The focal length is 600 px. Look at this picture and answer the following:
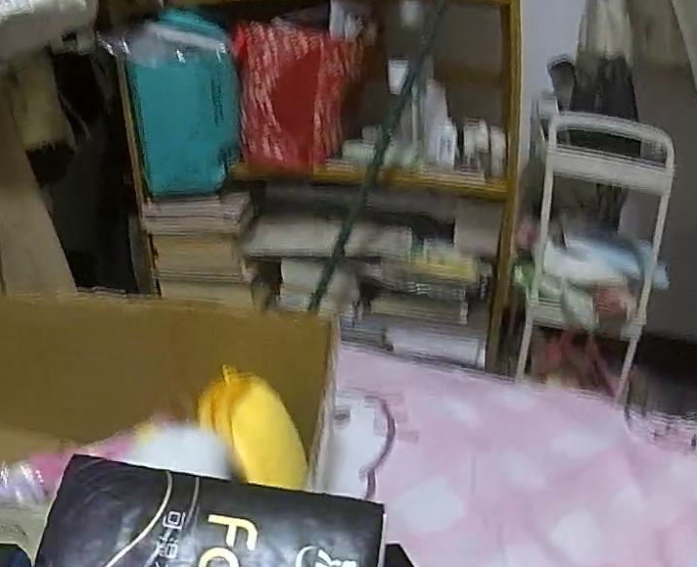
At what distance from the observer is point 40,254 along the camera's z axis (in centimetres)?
107.1

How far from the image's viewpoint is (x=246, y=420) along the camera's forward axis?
0.803ft

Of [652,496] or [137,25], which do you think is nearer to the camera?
[652,496]

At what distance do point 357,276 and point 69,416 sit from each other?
824mm

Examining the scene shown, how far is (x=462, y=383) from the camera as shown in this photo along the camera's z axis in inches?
18.23

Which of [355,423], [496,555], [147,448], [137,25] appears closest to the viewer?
[147,448]

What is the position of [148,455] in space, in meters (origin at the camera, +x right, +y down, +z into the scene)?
(-0.068, 0.059, 0.194)

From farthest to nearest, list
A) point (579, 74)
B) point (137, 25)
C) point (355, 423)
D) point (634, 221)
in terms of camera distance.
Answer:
point (634, 221), point (137, 25), point (579, 74), point (355, 423)

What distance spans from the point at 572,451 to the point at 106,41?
36.60 inches

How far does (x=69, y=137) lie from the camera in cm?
109.8

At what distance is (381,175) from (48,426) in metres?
0.782

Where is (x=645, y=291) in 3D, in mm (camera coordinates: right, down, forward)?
(456, -8, 845)

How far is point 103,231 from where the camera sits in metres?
1.187

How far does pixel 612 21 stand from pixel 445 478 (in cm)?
95.2

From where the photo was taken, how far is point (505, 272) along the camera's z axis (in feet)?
3.461

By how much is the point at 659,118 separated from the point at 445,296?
23.24 inches

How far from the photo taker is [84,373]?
1.059ft

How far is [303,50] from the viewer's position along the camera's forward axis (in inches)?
37.48

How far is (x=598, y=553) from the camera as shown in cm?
30.3

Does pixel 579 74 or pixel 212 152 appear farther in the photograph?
pixel 212 152

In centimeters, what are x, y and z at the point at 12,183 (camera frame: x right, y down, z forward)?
(-61.8, -21.3, 101.2)

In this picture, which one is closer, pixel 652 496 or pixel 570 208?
pixel 652 496

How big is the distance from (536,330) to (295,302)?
1.549ft
